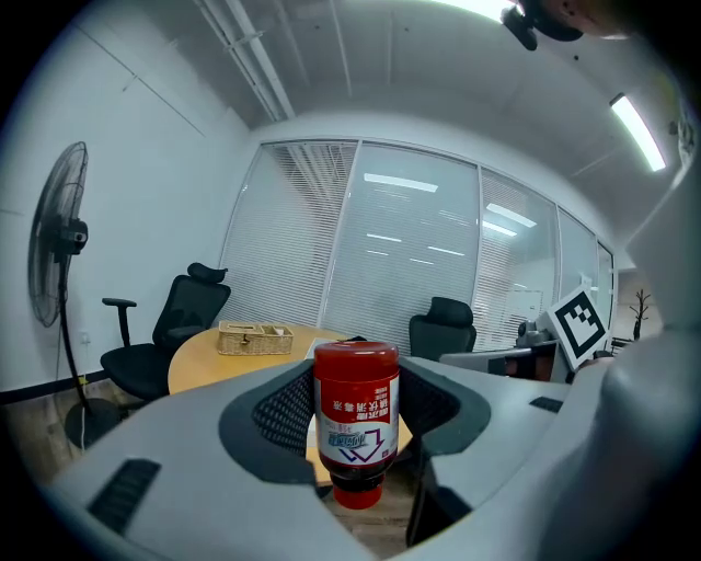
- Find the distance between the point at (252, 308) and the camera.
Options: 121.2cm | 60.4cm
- 121.2cm
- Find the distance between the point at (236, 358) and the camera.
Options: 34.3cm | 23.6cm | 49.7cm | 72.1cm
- 49.7cm
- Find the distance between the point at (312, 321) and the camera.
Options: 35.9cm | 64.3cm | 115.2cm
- 115.2cm
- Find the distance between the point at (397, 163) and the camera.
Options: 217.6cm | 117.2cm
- 117.2cm
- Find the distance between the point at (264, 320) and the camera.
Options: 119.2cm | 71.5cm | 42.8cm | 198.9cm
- 119.2cm
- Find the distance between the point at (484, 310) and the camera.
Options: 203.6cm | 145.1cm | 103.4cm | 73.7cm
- 103.4cm
